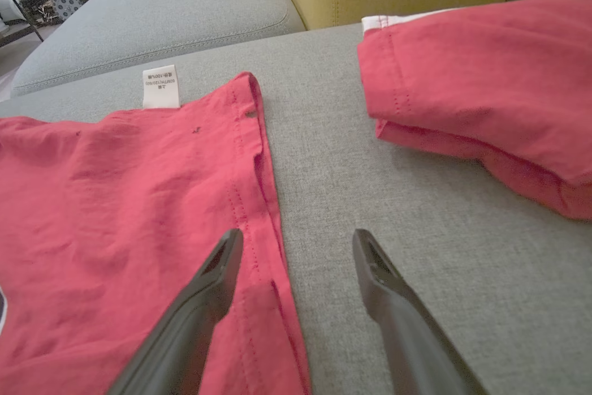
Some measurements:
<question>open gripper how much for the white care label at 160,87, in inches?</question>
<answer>1.0 inches or so.</answer>
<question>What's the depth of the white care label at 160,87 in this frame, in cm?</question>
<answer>20.3 centimetres or so.</answer>
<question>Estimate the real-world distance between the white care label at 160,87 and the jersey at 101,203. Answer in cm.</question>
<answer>Approximately 10.4 centimetres.</answer>
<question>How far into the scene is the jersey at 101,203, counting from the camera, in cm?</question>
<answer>Somewhere near 14.9 centimetres.</answer>
